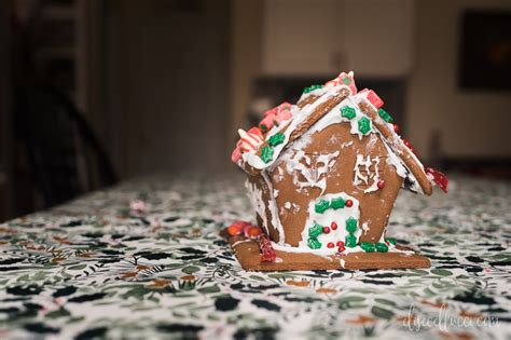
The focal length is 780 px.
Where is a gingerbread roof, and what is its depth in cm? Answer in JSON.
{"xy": [317, 118], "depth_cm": 66.8}
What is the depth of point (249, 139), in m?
0.699
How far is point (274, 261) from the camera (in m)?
0.652
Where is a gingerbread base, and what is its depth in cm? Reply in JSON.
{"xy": [322, 262], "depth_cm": 65.2}
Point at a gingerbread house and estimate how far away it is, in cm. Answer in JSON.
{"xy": [328, 180], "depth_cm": 68.2}
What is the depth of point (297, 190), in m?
0.679
